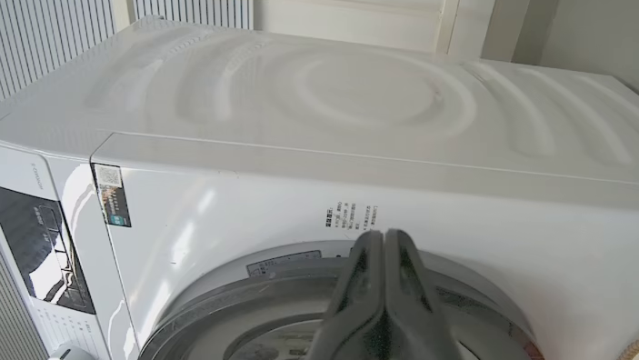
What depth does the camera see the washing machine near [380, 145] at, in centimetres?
46.6 cm.
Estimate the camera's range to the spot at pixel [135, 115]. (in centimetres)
49.5 cm.
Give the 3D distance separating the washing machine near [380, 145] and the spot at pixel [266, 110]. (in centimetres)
14.2 cm.
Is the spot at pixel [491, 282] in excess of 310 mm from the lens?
Yes.
